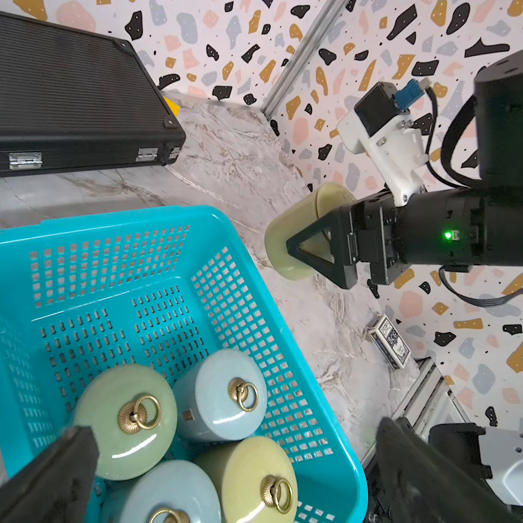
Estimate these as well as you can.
In the picture, if the pale green canister at (124,421) slid a little to the right, would the sideways gap between the pale green canister at (124,421) and the yellow-green tea canister at (289,222) widen?
Answer:
no
Does the pale green canister at (124,421) come after or before the image centre in a right-to-left scan?
Answer:
after
With y measured upward from the image's bottom edge, is the y of the yellow-green tea canister at (289,222) less than the y of the pale green canister at (124,421)?
Answer:
no
